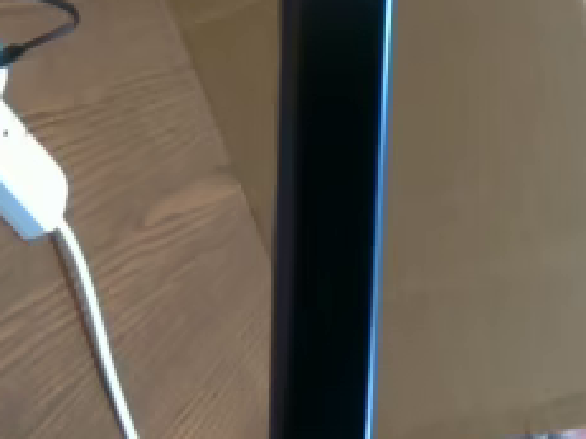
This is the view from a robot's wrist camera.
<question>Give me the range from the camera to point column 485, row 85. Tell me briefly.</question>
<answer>Depth: 91.1 centimeters.</answer>
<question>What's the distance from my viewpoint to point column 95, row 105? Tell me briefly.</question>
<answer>Depth: 74.9 centimeters.</answer>
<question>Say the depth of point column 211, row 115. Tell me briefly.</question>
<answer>The depth is 98.9 centimeters.</answer>
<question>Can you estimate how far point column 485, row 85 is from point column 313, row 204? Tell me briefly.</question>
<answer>88.0 centimeters</answer>
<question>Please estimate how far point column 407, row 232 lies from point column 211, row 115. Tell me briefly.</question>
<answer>26.9 centimeters or so.</answer>
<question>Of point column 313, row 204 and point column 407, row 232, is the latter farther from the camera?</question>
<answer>yes</answer>
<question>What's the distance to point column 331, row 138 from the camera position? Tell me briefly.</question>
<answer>Roughly 6.7 centimeters from the viewpoint.</answer>
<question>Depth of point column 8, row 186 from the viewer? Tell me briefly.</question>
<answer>That's 56.6 centimeters.</answer>
